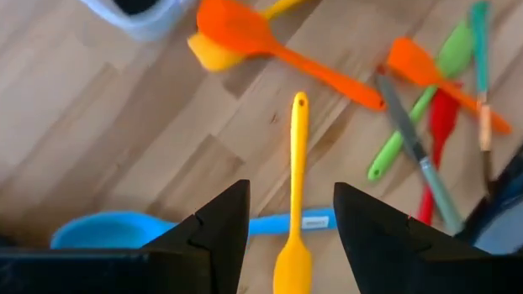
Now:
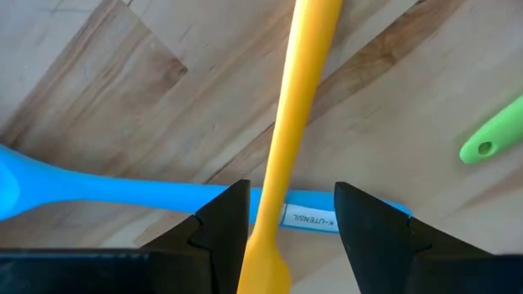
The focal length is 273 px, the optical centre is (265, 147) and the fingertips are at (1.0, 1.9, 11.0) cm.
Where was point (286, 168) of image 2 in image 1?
[299, 195]
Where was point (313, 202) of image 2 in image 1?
[313, 213]
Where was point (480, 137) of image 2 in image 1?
[373, 168]
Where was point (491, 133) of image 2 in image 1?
[377, 165]
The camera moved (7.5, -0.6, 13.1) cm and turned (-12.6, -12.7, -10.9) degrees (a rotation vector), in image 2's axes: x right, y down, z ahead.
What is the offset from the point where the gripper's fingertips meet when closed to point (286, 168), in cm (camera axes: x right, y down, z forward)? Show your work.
In image 1: (299, 195)
Lens distortion: small
Corrected for the turn = (299, 195) rotated by (12.6, 12.7, 10.9) degrees = (357, 147)
Parallax in x = 357 - 286 = 71 px
Pixels from centre = 357 - 265 = 92 px
Depth = (focal length * move right - pixels from centre * move ahead) / parallax = (273 * 7.5 - 92 * 13.1) / 71 = (2047.5 - 1205.2) / 71 = 842.3 / 71 = 11.9 cm
Right of the camera = (x - centre x) * depth / focal length = (286 - 265) * 11.9 / 273 = 0.9 cm
Down from the camera = (y - centre y) * depth / focal length = (168 - 147) * 11.9 / 273 = 0.9 cm
Offset = (right, down, depth) - fingertips = (0.9, 0.9, 11.9) - (1.0, 1.9, 11.0) = (-0.1, -1.0, 0.9) cm
Would the fingertips close on that exact spot? maybe
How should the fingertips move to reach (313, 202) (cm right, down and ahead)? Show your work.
In image 1: (313, 213)
Lens distortion: small
Corrected for the turn = (313, 213) rotated by (12.6, 12.7, 10.9) degrees = (368, 168)
Parallax in x = 368 - 313 = 55 px
Pixels from centre = 368 - 265 = 103 px
Depth = (focal length * move right - pixels from centre * move ahead) / parallax = (273 * 7.5 - 103 * 13.1) / 55 = (2047.5 - 1349.3) / 55 = 698.2 / 55 = 12.7 cm
Right of the camera = (x - centre x) * depth / focal length = (313 - 265) * 12.7 / 273 = 2.2 cm
Down from the camera = (y - centre y) * depth / focal length = (202 - 147) * 12.7 / 273 = 2.6 cm
Offset = (right, down, depth) - fingertips = (2.2, 2.6, 12.7) - (1.0, 1.9, 11.0) = (1.2, 0.7, 1.7) cm
Would the fingertips close on that exact spot? maybe
